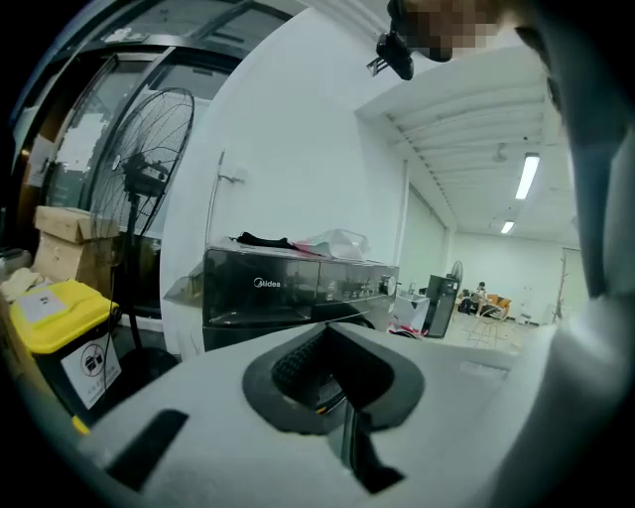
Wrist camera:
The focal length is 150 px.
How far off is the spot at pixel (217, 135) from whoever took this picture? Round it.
The camera is 67 centimeters from the spot at pixel (217, 135).
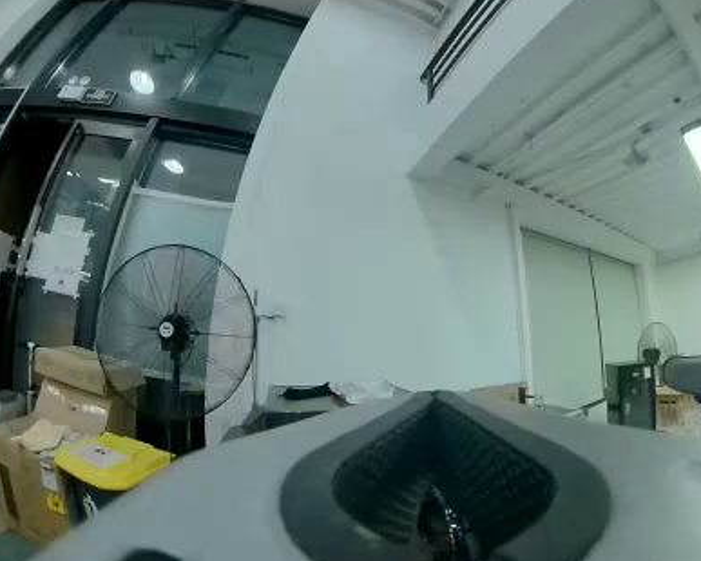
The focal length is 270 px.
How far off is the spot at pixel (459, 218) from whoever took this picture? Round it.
The camera is 210 centimeters from the spot at pixel (459, 218).
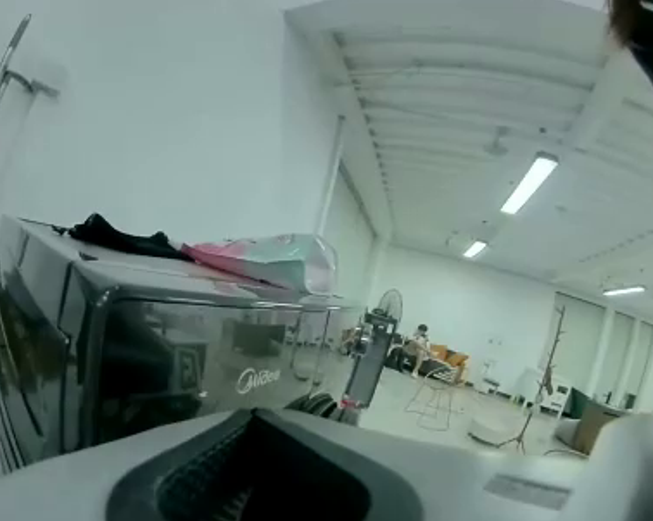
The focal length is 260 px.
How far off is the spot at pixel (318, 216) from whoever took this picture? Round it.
The camera is 218 centimeters from the spot at pixel (318, 216).
